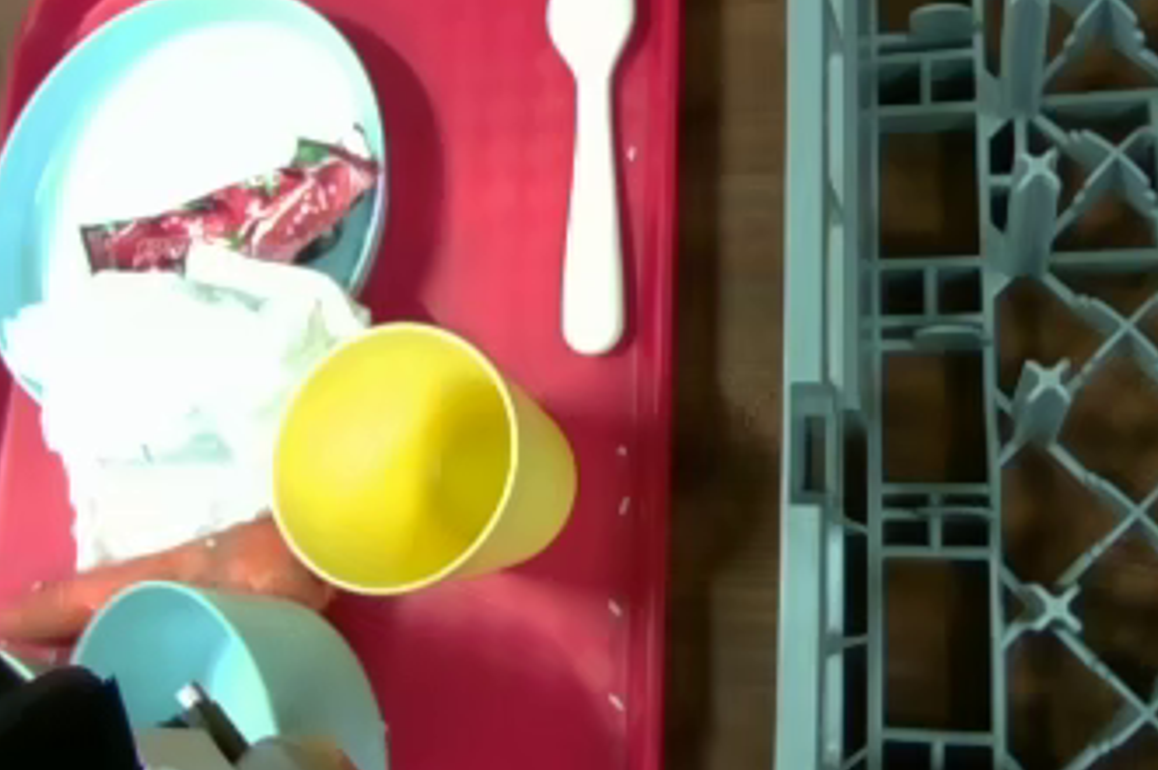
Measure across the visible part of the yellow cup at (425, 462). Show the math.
Real size: about 8.1 cm
Edges: (316, 572), (507, 381)
Apparent size = sqrt((507 - 316)^2 + (572 - 381)^2) = 270 px
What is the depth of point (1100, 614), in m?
0.33
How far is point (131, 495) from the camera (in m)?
0.42
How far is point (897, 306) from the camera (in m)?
0.36
